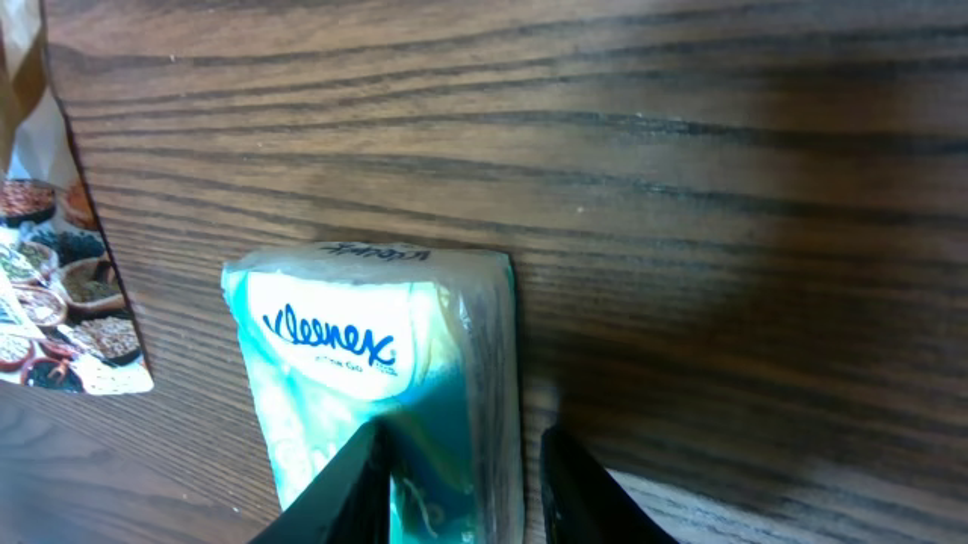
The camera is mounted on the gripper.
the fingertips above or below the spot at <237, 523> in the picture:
Above.
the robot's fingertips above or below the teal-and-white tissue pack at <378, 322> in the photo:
Below.
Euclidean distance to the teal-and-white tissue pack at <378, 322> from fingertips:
3.3 centimetres.
